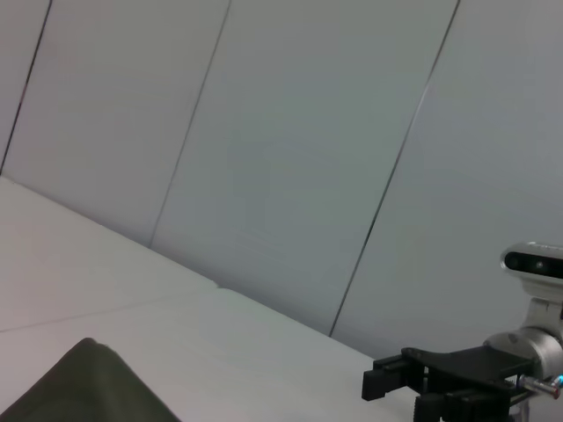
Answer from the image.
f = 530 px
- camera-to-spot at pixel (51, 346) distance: 52.2 centimeters.
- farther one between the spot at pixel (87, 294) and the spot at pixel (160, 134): The spot at pixel (160, 134).
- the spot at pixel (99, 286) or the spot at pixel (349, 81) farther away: The spot at pixel (349, 81).
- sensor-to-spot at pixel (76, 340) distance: 55.3 centimeters.
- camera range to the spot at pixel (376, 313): 86.8 centimeters.
